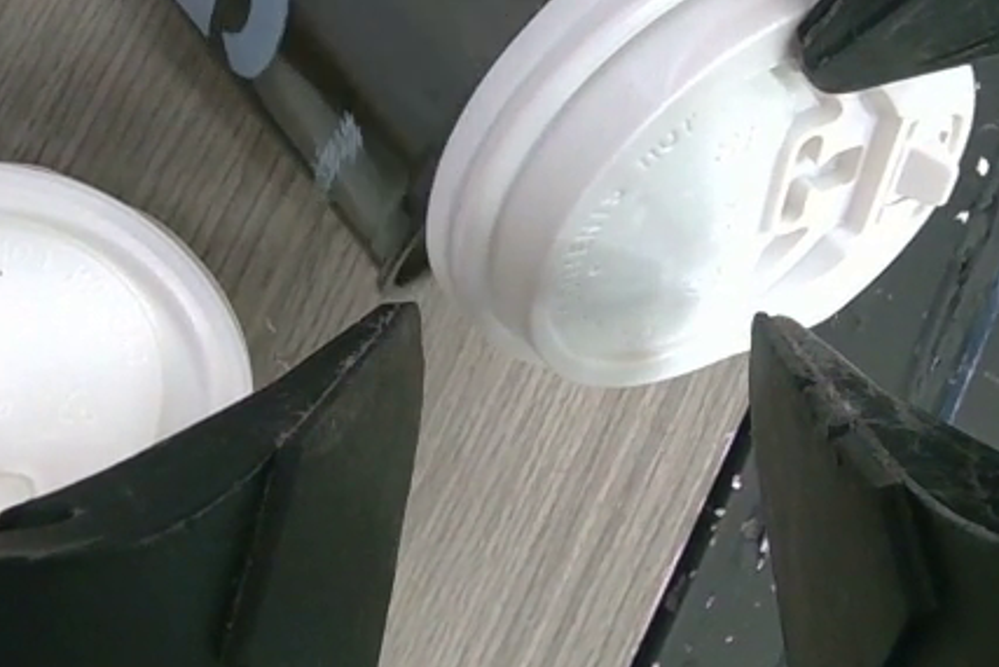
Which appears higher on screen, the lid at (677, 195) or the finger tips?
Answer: the lid at (677, 195)
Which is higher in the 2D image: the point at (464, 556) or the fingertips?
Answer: the fingertips
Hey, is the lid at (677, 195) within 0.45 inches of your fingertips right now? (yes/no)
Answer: no
